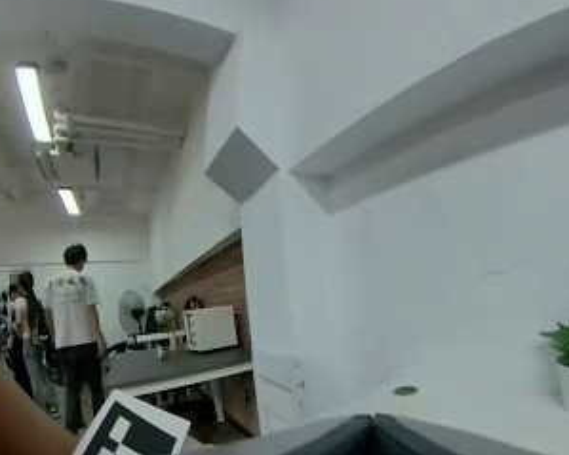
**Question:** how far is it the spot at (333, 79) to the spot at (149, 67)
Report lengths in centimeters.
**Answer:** 239.7 centimeters

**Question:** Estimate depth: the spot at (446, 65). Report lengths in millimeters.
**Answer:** 516 millimeters

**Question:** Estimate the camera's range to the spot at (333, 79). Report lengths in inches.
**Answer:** 33.6 inches

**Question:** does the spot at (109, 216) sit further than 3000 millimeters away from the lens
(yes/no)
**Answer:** Yes

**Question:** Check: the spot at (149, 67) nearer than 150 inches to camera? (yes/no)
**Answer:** Yes

